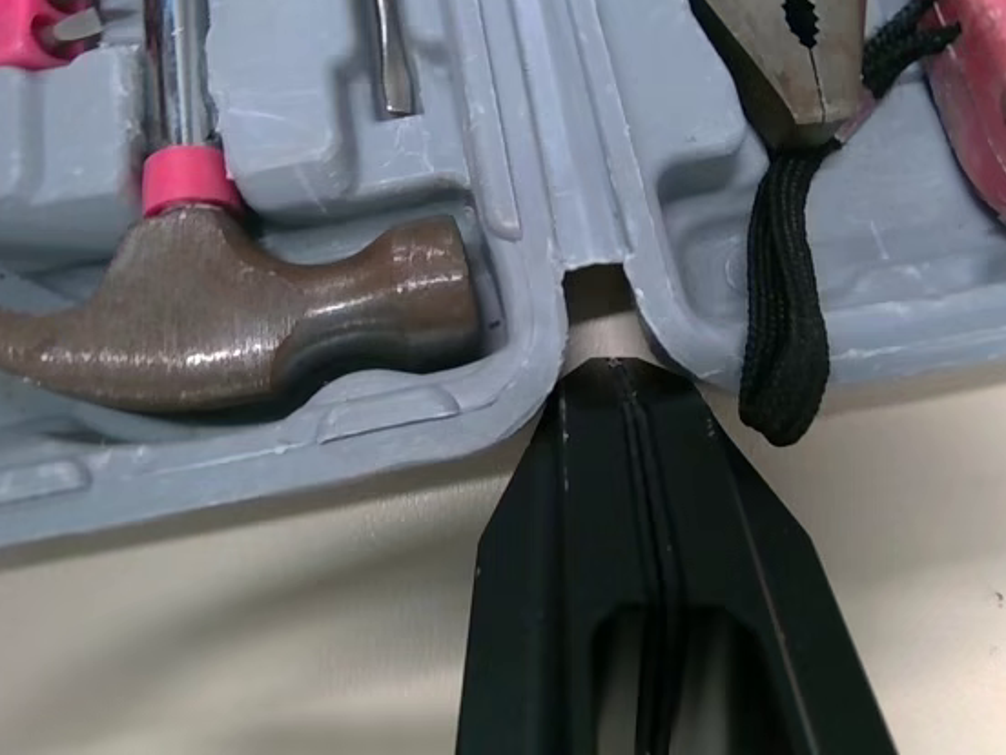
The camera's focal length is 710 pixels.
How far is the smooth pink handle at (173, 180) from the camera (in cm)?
9.1
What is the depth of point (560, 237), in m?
0.088
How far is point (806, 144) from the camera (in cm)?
9.9
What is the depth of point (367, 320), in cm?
8.7
